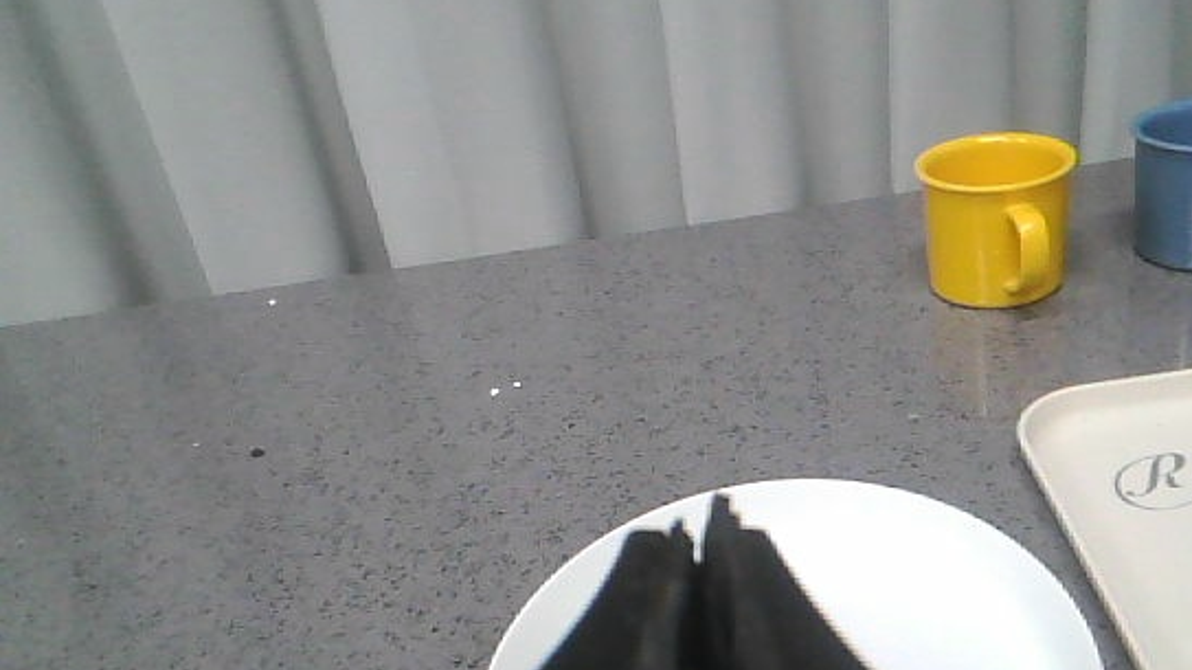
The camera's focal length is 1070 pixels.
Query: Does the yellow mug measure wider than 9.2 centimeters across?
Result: No.
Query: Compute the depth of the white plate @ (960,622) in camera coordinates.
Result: 36.0 centimeters.
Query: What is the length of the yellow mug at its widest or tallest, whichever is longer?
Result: 9.4 centimeters.
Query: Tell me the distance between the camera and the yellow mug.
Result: 51.5 centimeters.
